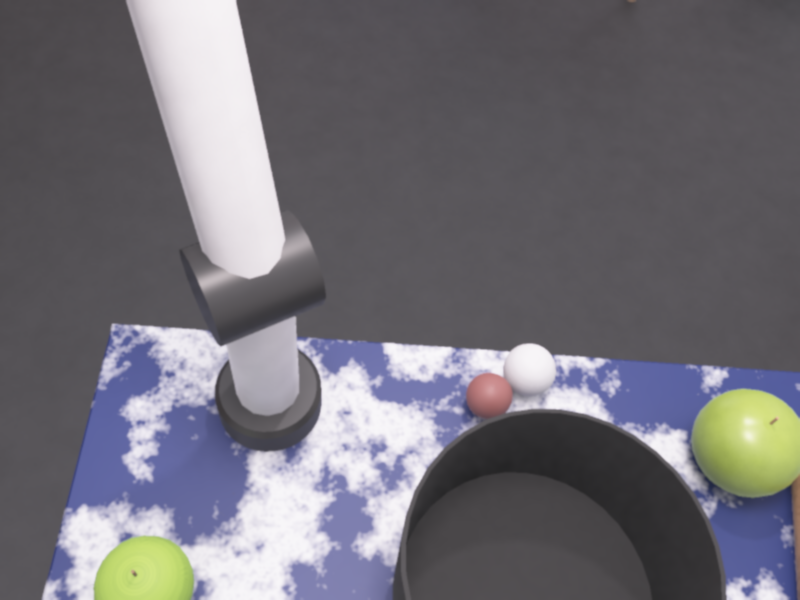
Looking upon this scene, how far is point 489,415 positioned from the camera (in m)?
0.643

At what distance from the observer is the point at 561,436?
0.575 meters

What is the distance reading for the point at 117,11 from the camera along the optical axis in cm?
190.4

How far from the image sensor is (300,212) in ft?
5.396

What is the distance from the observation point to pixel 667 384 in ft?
2.278

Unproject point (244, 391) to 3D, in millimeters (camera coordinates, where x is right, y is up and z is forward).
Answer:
(-112, -66, 588)

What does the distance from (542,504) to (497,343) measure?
90.3 cm

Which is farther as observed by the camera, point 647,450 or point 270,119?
point 270,119

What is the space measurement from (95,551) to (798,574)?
51.6 cm

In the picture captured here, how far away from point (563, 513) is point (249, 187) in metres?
0.362

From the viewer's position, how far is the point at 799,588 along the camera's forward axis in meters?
0.599

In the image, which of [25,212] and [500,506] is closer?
[500,506]

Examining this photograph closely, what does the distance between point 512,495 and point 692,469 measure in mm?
152

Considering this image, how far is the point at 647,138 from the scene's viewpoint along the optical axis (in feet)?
5.996

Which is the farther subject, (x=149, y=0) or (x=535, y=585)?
(x=535, y=585)

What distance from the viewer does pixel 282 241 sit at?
46.9 cm

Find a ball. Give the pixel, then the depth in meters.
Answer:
[489, 395], 0.636 meters

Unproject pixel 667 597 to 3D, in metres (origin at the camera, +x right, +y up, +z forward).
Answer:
(0.188, -0.209, 0.571)
